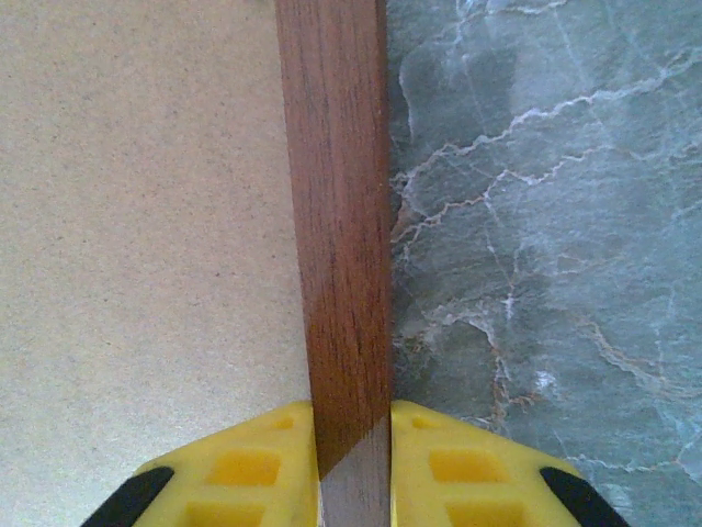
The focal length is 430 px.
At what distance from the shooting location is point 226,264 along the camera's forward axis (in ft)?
0.312

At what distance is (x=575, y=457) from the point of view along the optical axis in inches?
3.82

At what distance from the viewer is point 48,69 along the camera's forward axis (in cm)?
8.7

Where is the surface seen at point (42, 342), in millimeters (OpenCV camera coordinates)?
(-82, 21, 111)

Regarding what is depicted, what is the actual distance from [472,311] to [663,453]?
0.177ft

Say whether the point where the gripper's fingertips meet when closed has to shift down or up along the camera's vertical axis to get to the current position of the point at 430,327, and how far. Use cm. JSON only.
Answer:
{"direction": "up", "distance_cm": 2.1}

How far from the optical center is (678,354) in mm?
86

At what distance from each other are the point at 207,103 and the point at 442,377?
0.248 feet

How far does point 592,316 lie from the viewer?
8.6cm

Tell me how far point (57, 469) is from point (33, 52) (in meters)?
0.114

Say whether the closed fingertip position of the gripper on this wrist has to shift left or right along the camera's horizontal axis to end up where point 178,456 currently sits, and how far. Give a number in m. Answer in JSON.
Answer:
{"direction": "left", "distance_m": 0.028}

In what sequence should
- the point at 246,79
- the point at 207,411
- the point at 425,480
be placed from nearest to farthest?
the point at 425,480 < the point at 246,79 < the point at 207,411

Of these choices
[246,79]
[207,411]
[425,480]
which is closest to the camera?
[425,480]

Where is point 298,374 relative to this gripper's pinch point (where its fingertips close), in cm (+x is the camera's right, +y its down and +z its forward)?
(-1.4, -0.8, 0.8)

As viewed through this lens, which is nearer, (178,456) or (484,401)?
(178,456)

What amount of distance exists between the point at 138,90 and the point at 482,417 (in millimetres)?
101

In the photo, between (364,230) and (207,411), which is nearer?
(364,230)

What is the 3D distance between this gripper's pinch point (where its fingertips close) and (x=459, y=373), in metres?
0.025

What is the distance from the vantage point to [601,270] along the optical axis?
8.3cm

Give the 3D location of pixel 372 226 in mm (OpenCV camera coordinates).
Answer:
(3, -6, 74)

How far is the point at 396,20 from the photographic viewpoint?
74 mm

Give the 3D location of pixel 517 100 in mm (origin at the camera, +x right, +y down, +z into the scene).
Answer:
(29, -28, 75)

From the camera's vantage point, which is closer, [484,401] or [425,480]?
[425,480]

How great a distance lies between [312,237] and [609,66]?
0.058 metres

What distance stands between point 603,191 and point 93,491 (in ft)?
0.513

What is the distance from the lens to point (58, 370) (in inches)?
4.47

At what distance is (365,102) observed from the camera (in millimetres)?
69
